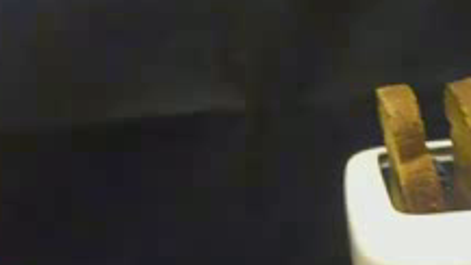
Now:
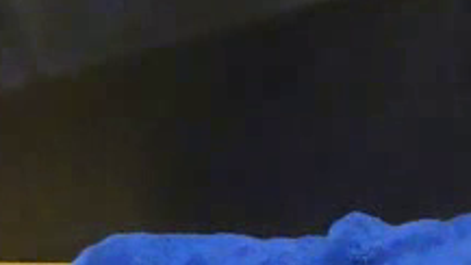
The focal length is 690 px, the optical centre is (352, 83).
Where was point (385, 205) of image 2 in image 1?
out of view
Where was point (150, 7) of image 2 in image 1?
out of view
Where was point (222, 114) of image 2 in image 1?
[39, 191]
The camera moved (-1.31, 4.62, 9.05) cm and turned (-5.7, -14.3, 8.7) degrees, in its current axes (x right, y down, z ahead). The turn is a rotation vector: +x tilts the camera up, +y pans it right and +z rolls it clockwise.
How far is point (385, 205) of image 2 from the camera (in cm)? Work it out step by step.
Match in image 1: out of view, so can't triangulate
Depth: about 44.0 cm
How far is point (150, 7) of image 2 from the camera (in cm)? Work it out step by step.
Match in image 1: out of view, so can't triangulate
Depth: about 43.5 cm
